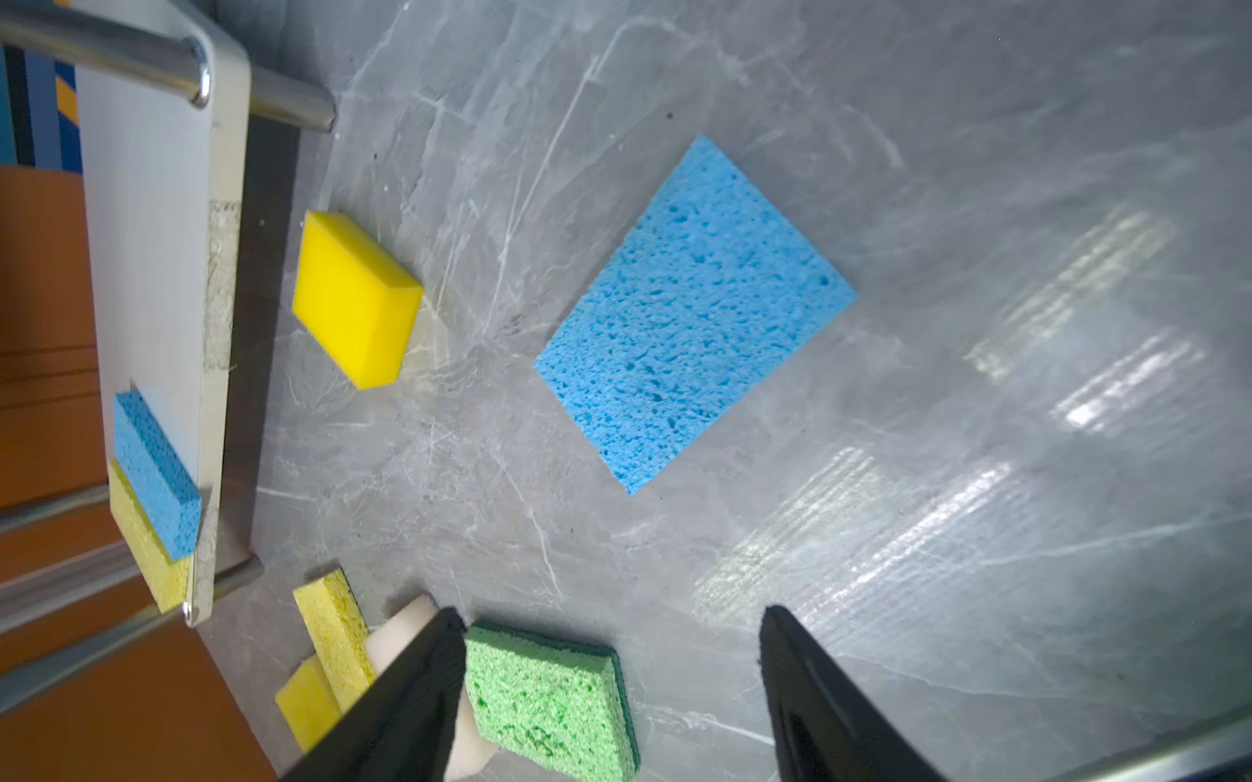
Q1. Which side is the yellow sponge at pixel (358,297) on compared to the blue sponge at pixel (715,289) in the image, right or left?
A1. Left

Q2. With respect to the image's vertical axis, is the green sponge at pixel (545,688) displaced down or up from the blue sponge at pixel (715,289)?
A2. Down

Q3. Does the blue sponge at pixel (715,289) come in narrower than 100mm? Write 1 for yes and 0 for no.
A3. 1

Q4. Against the green sponge at pixel (545,688), is the yellow sponge at pixel (358,297) down or up in the picture?
A4. Up

Q5. If the gripper picked up the yellow sponge at pixel (358,297), would it bring it closer to the camera or farther from the camera to place it at the blue sponge at pixel (715,289)?
A5. Closer

Q6. Compared with the blue sponge at pixel (715,289), is the green sponge at pixel (545,688) farther from the camera or closer to it?
A6. Farther

